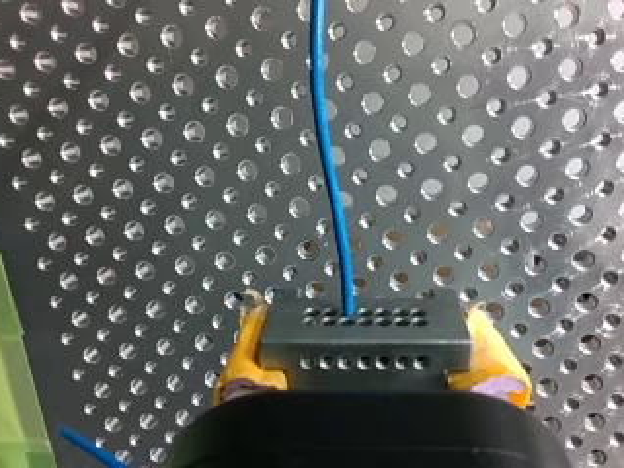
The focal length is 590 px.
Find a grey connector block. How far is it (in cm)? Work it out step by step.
Position in the image: (365, 326)
Edge pixels: (262, 340), (468, 340)
Apparent size = 468 - 262 = 206 px
Physical size ~ 4.0 cm
Depth = focal length * physical size / apparent size = 590 * 4.0 / 206 = 11.5 cm
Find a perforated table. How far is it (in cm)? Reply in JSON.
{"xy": [572, 195], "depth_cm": 25.0}
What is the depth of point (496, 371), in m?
0.11
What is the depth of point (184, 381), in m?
0.30
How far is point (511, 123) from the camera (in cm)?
24.4
